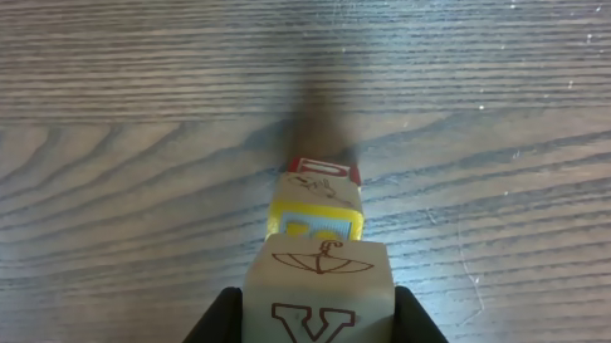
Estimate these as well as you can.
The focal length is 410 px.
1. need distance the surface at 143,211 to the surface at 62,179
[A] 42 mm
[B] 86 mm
A
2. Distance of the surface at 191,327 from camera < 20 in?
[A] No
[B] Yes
B
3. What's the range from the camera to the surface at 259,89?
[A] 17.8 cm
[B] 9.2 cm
A
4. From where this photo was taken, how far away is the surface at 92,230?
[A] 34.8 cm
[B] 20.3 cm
B
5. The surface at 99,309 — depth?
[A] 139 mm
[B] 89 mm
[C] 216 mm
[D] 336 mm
C
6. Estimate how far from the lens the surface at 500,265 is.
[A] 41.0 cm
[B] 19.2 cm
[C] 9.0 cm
B
